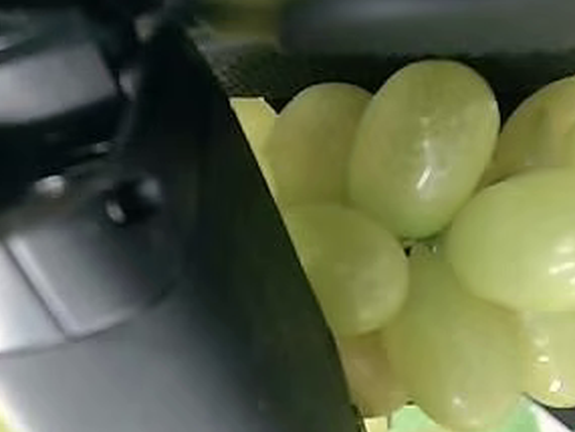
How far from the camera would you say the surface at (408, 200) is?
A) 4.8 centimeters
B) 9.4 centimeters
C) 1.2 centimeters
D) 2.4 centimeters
B)
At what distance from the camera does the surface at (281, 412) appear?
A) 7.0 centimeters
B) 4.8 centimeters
A)
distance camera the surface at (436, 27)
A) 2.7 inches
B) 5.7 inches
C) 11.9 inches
A)
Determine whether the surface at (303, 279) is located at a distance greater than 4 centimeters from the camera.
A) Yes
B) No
A)
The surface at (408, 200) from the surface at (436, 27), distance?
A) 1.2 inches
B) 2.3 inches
A)
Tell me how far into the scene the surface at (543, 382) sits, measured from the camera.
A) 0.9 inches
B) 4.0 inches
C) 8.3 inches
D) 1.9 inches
B)
